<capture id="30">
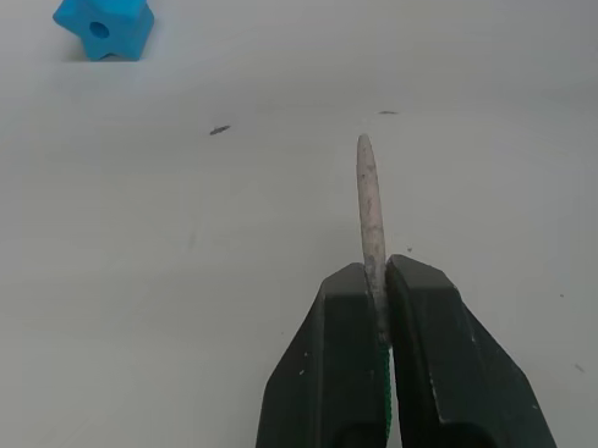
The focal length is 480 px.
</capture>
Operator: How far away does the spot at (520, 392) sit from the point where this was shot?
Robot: Approx. 6.2 centimetres.
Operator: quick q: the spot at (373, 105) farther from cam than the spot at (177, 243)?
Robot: Yes.
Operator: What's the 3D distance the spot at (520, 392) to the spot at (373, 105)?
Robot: Approx. 14.1 centimetres.
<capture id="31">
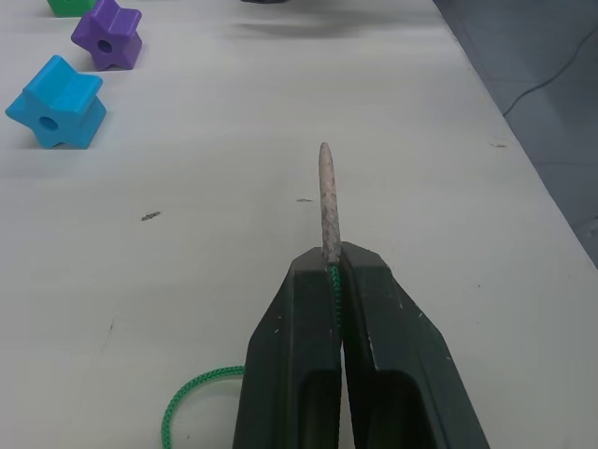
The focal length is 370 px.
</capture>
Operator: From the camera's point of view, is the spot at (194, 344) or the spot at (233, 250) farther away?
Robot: The spot at (233, 250).
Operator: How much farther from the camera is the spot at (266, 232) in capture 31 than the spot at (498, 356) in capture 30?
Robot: 8.1 centimetres.
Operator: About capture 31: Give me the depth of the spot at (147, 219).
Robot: Approx. 15.4 centimetres.
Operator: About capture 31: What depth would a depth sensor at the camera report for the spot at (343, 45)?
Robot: Approx. 23.4 centimetres.
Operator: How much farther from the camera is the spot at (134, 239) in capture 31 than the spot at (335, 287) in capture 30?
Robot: 6.6 centimetres.
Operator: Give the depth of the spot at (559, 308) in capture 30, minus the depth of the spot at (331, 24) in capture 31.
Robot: -11.8 centimetres.
